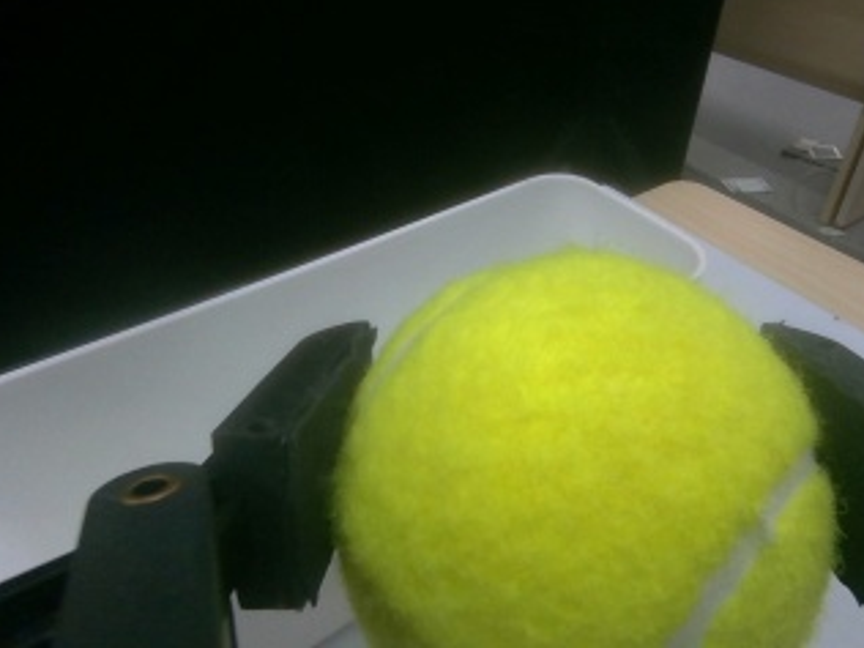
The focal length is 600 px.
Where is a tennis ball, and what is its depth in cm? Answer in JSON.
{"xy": [586, 496], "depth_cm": 6.0}
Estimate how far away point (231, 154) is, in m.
0.98
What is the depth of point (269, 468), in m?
0.07
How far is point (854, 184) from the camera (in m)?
1.53
